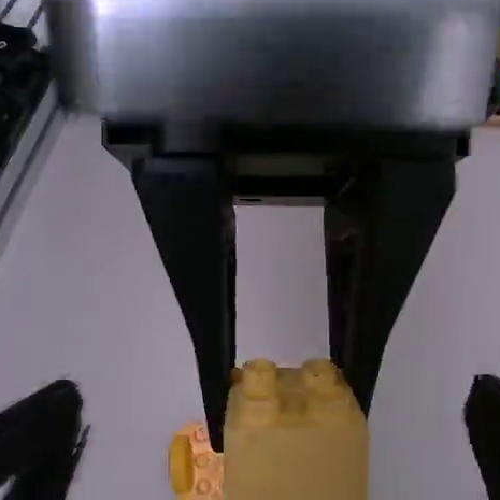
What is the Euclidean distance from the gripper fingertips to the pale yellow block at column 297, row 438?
0.9 cm
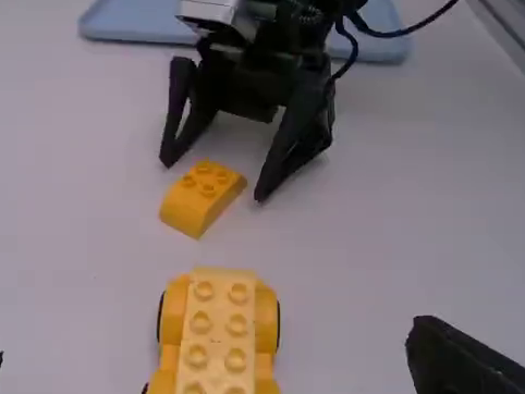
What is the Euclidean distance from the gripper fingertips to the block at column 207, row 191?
18.3 cm
